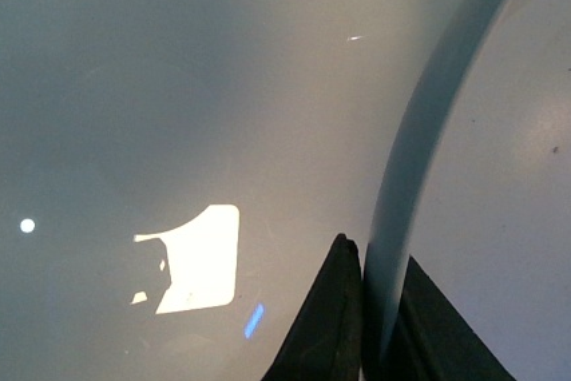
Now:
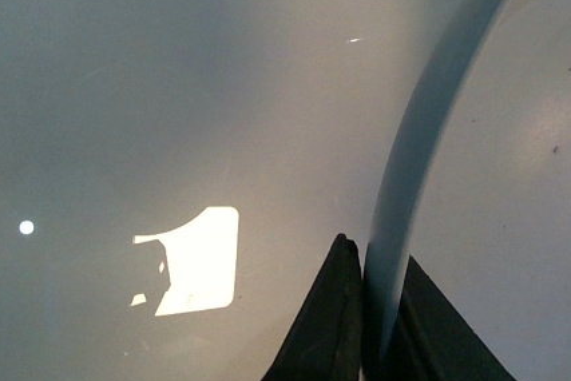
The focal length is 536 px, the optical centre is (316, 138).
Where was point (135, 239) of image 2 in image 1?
[136, 238]
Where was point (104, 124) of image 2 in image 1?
[104, 123]
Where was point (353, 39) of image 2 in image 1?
[354, 37]
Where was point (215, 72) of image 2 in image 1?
[215, 70]
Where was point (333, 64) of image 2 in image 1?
[334, 62]
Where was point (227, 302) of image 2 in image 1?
[228, 301]
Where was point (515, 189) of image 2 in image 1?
[517, 188]
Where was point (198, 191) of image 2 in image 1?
[199, 190]
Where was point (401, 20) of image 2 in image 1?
[402, 17]
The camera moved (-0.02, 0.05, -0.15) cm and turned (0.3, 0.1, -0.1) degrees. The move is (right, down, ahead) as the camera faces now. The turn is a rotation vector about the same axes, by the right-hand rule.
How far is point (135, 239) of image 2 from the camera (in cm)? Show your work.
In image 1: (136, 238)
Lens distortion: small
Corrected for the turn = (136, 238) rotated by (-0.3, -0.1, 0.1) degrees = (135, 241)
Shift in y = 241 - 239 = 2 px, too small to triangulate
Depth ~ 31.6 cm
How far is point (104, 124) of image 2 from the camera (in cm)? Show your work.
In image 1: (104, 123)
Lens distortion: small
Corrected for the turn = (104, 123) rotated by (-0.3, -0.1, 0.1) degrees = (103, 125)
Shift in x = 103 - 104 = -1 px, too small to triangulate
Depth ~ 30.8 cm
